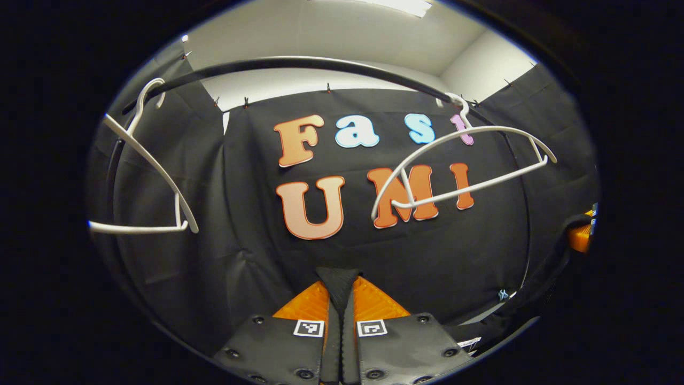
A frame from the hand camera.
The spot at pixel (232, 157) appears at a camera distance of 75 cm.
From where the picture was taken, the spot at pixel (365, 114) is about 80 cm away.
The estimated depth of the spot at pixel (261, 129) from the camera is 77 cm.
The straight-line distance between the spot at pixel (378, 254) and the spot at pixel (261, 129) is 90 cm.
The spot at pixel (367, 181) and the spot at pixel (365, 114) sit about 42 cm from each other.
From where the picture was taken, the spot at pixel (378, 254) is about 69 cm away.
